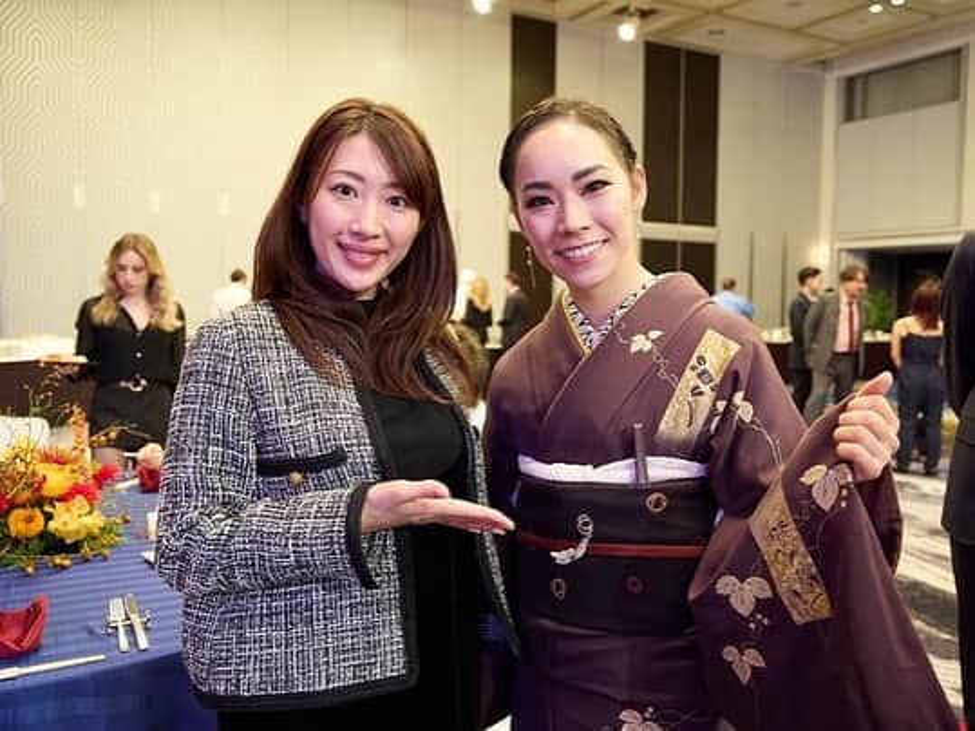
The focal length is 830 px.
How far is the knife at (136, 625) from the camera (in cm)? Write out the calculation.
Edges: (129, 594), (145, 650)
True span parallel to the image plane ~ 9.9 cm
Apparent span = sqrt((145 - 129)**2 + (650 - 594)**2) = 58 px
Depth = focal length * true span / apparent span = 830 * 9.9 / 58 = 141.7 cm
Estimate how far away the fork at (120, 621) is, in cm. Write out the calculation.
Edges: (113, 597), (121, 652)
True span parallel to the image plane ~ 9.4 cm
Apparent span = sqrt((121 - 113)**2 + (652 - 597)**2) = 56 px
Depth = focal length * true span / apparent span = 830 * 9.4 / 56 = 139.3 cm
